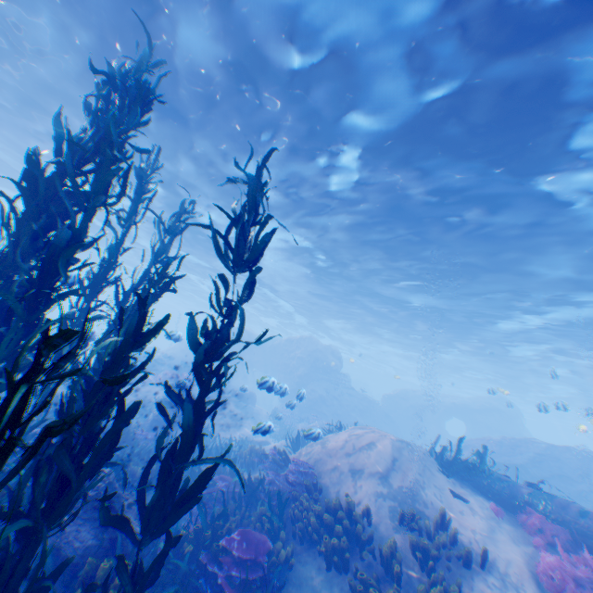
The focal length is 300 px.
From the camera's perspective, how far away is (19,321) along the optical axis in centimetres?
342

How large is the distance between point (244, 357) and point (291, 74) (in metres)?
27.3

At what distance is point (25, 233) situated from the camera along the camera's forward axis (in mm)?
4121

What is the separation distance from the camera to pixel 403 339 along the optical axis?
1297 inches

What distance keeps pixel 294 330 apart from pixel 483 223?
36187mm

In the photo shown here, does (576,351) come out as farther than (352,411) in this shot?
No

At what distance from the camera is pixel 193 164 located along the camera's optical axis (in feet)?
47.4

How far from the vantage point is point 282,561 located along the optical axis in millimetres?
6664

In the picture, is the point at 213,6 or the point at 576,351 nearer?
the point at 213,6

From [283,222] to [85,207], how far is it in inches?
533

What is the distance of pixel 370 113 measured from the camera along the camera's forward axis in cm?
932

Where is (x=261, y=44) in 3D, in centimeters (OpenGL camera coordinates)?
(-98, 709, -836)

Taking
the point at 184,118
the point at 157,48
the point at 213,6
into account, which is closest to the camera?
the point at 213,6

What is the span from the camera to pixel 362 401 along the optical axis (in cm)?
2964

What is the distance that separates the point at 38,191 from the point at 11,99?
51.3 ft

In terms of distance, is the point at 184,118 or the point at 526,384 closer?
the point at 184,118

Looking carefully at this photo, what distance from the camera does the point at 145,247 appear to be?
29281mm

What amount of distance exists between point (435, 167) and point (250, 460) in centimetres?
1323

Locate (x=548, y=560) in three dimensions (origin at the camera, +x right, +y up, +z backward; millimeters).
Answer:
(5724, -5998, -6746)

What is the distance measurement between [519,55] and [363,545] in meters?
12.1

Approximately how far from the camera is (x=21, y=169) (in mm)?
20641

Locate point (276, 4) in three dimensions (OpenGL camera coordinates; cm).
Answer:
(-49, 726, -737)

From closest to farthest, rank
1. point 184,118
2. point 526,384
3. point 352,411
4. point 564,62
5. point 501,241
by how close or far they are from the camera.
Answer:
point 564,62, point 184,118, point 501,241, point 352,411, point 526,384
